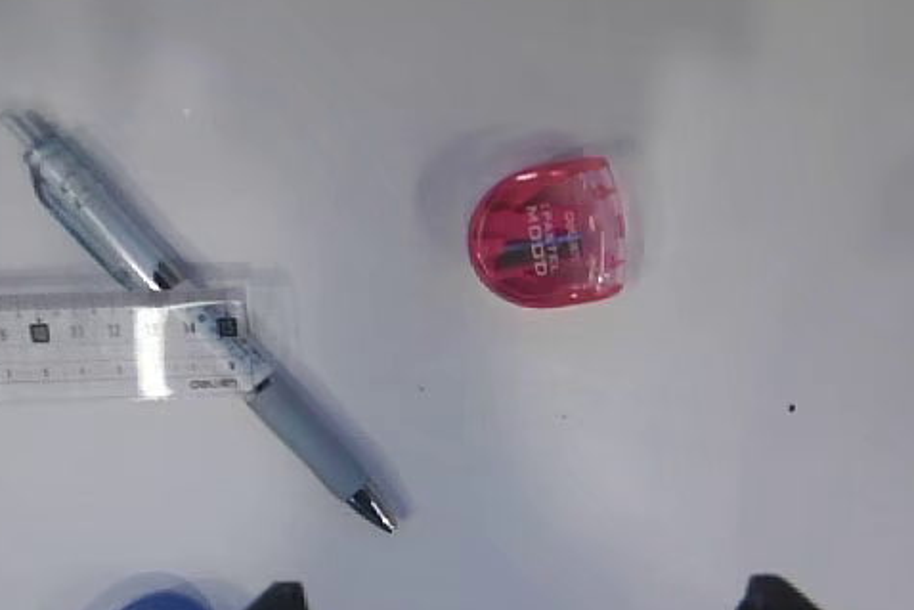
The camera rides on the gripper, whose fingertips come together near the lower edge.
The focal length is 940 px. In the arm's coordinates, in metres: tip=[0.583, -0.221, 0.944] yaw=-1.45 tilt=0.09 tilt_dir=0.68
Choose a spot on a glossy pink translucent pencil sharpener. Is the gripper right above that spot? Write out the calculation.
Glossy pink translucent pencil sharpener: at (545, 239)
Where the gripper would land: (532, 319)
Offset right in the image ≈ 0.003 m
Offset up in the image ≈ 0.024 m
Image right, in the arm's axes = (cos(yaw), sin(yaw)) = (cos(-1.45), sin(-1.45)) = (0.121, -0.993)
Image up, in the arm's axes = (-sin(yaw), cos(yaw)) = (0.993, 0.121)
Move = offset right · image right + offset up · image up = 0.003 · (0.121, -0.993) + 0.024 · (0.993, 0.121) = (0.024, 0.000) m
New position = tip + move = (0.583, -0.221) + (0.024, 0.000) = (0.607, -0.221) m
Length of the move = √(0.024² + 0.000²) = 0.024 m
Lined up (within 0.02 m)? 0.024 ≥ 0.02, so no
